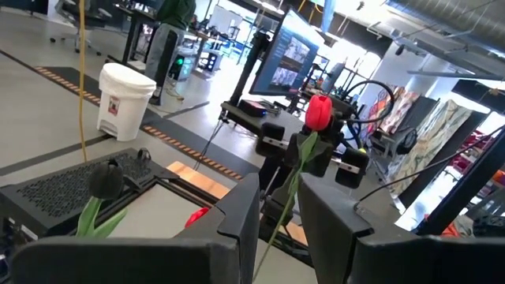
Q: From the camera's view, does the long leaf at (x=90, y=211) add to the count of things on the gripper's right side? Format: JSON
A: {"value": "no"}
Q: To close the horizontal gap between the long leaf and the gripper by moving only the gripper, should it be shifted right or left? Format: JSON
A: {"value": "left"}
